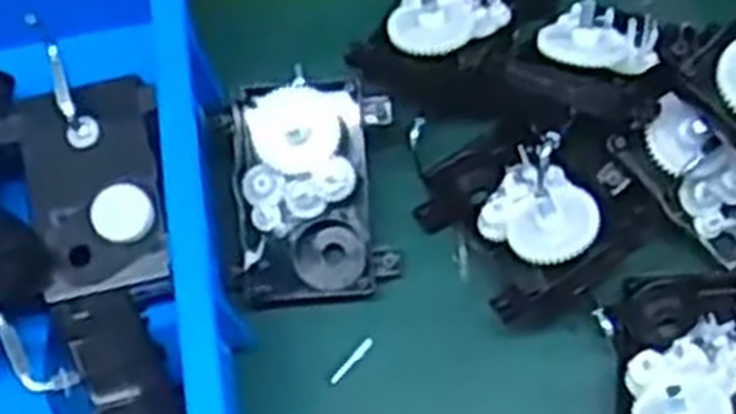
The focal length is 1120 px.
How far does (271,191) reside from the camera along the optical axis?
54.1 cm

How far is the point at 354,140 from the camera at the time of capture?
0.54m

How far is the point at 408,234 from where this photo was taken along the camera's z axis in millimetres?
551

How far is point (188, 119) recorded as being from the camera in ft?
1.61

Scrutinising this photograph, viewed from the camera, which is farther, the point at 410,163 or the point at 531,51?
the point at 410,163

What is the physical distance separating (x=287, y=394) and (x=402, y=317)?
65mm

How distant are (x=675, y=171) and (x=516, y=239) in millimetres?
81

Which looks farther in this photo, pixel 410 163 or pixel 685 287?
pixel 410 163

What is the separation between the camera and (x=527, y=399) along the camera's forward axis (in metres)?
0.51

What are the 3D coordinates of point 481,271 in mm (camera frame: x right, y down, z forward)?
(54, 31, 534)

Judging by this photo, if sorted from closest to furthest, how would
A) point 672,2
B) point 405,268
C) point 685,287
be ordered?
point 685,287
point 405,268
point 672,2

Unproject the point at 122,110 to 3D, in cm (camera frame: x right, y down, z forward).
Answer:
(-11.4, -4.5, 55.1)

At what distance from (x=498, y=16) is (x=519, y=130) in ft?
0.19

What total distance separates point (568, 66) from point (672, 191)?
0.08m

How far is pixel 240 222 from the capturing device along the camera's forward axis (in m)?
0.55

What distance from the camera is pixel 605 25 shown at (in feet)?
1.73

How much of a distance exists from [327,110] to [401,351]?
0.12 metres

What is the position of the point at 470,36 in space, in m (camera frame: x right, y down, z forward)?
(0.050, -0.083, 0.549)

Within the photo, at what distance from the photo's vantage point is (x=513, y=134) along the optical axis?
1.847 ft

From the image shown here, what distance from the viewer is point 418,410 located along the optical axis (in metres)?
0.52

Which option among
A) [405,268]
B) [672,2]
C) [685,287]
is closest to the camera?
[685,287]

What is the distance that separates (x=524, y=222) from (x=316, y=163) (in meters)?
0.10
